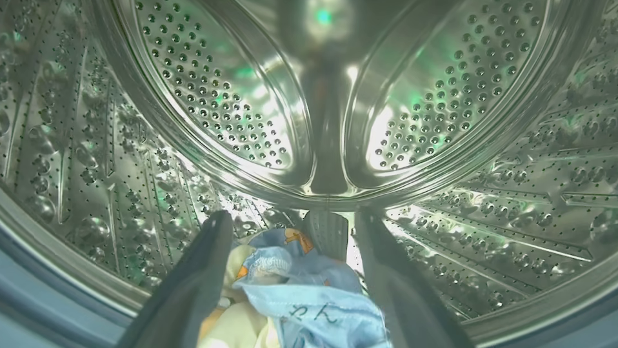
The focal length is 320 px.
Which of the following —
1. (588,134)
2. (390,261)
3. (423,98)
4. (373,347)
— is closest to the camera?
(390,261)

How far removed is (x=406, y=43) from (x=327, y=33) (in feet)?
0.29

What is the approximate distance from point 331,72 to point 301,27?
59 millimetres

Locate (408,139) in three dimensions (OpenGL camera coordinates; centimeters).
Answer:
(12.3, 4.3, -38.8)

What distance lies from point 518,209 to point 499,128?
92 millimetres

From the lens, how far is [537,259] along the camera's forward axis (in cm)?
27.3

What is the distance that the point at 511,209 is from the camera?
31.5 centimetres

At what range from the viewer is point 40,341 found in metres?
0.15

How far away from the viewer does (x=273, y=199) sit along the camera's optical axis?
1.443ft

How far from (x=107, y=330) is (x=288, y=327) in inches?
4.13

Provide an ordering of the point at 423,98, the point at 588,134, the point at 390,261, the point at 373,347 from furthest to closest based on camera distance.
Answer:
the point at 423,98 > the point at 588,134 > the point at 373,347 > the point at 390,261

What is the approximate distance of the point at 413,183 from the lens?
0.40m

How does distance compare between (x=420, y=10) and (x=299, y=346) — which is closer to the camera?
(x=299, y=346)

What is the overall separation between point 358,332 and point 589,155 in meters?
0.26

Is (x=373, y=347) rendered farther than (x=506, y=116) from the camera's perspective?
No

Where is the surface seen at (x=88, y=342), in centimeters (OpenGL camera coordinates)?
(-11.7, -9.0, -16.2)

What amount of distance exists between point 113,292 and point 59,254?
0.121 feet

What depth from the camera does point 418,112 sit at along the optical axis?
1.216 feet

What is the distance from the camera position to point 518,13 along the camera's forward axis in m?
0.30

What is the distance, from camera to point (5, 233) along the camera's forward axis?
0.15 metres

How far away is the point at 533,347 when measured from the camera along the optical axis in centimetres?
15.3

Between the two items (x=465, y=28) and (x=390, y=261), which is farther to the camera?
(x=465, y=28)

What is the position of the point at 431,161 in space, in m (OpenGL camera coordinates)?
(0.151, 0.016, -0.388)
